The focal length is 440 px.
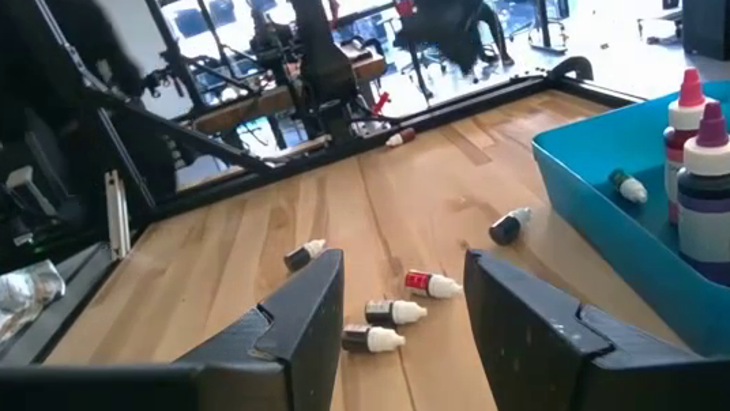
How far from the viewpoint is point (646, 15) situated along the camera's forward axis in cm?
383.5

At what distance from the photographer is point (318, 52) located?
2.201 ft

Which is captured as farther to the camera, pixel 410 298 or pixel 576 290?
pixel 410 298

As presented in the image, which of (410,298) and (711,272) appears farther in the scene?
(410,298)

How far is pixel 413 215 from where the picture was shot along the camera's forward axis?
49.8 cm

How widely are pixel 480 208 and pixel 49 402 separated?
45.3 centimetres

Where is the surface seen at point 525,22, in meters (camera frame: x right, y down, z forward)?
(1.697, -1.941, 4.630)

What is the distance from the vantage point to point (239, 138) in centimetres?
186.8

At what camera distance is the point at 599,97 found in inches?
24.52

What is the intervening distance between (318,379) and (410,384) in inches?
9.25

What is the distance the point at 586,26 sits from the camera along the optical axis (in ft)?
14.513

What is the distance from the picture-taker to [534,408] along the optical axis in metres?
0.073

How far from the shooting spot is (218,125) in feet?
5.914

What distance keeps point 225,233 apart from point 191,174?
0.924 feet

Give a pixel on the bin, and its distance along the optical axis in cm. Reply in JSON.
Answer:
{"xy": [619, 237], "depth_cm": 28.9}

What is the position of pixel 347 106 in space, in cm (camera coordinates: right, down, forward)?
(-2.9, -16.8, 75.6)

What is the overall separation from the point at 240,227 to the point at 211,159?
0.933 feet

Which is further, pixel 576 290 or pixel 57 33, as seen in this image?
pixel 57 33
